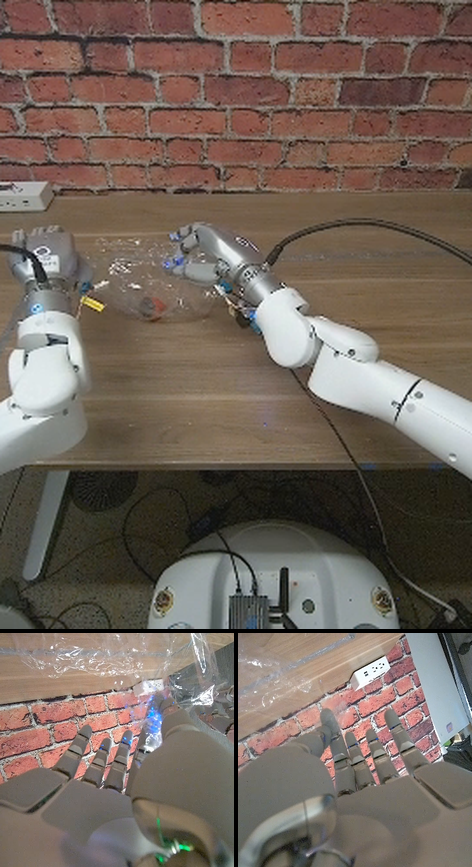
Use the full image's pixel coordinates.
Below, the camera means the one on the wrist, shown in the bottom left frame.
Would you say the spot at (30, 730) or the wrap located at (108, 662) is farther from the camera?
The spot at (30, 730)
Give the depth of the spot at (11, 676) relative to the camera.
30.1 centimetres
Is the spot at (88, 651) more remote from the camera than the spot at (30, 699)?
No
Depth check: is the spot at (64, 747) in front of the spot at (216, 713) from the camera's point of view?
No
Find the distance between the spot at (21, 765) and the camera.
46.0 centimetres
